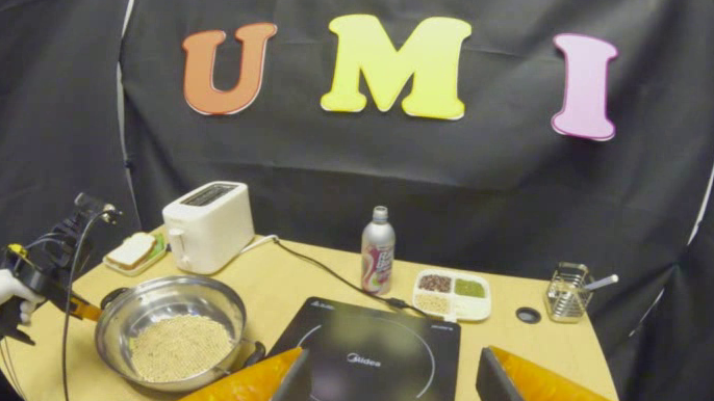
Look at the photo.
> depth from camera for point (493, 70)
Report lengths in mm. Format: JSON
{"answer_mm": 705}
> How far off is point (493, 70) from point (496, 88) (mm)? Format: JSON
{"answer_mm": 55}
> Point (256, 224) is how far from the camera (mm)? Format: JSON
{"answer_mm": 1007}
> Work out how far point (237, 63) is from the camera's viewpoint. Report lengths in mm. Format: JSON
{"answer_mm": 861}
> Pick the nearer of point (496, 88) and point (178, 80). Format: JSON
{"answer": "point (496, 88)"}
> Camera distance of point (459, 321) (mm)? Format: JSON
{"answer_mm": 571}
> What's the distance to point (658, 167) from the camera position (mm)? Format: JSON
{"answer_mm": 610}
